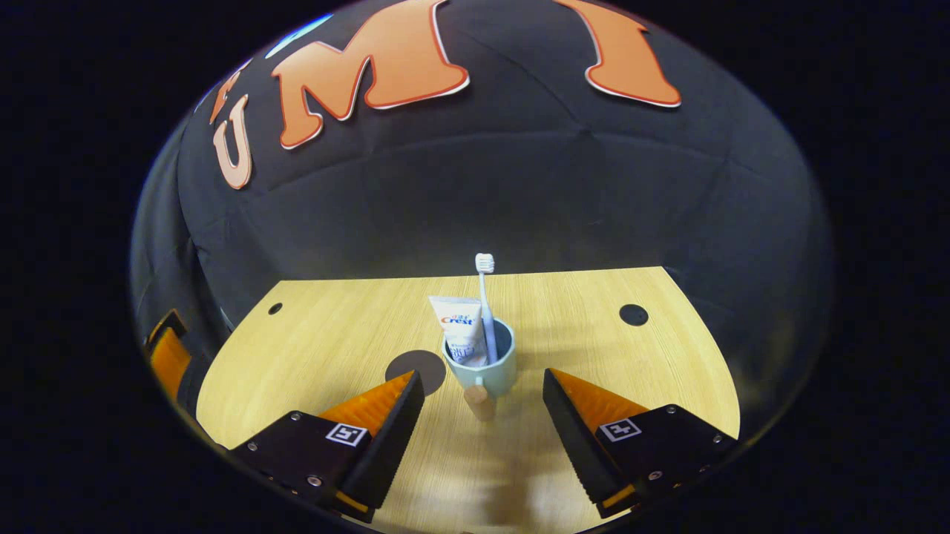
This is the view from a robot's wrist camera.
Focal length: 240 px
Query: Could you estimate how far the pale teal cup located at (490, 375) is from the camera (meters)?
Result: About 0.222 m
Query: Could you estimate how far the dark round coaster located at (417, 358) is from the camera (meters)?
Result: About 0.345 m
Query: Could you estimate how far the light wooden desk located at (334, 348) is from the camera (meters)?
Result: About 0.372 m
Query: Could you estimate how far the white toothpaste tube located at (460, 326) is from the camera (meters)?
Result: About 0.198 m
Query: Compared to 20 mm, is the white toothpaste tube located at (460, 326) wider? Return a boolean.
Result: True
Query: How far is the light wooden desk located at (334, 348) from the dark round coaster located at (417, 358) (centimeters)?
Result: About 17.9 cm
